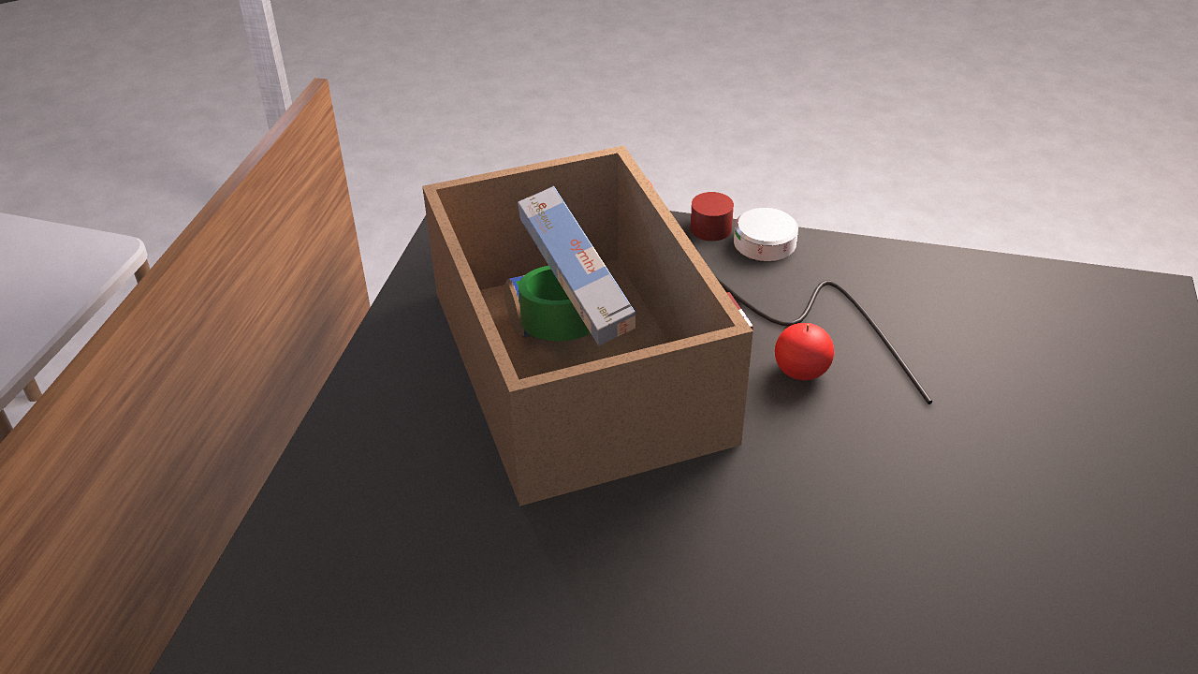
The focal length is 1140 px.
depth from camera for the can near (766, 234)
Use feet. About 5.0 ft from the camera.
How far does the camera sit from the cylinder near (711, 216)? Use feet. I'd say 5.1 ft.
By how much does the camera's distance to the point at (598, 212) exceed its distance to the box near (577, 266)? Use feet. That's about 0.7 ft.
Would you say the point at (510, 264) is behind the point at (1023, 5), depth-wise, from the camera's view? No
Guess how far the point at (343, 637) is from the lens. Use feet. It's roughly 3.6 ft from the lens.
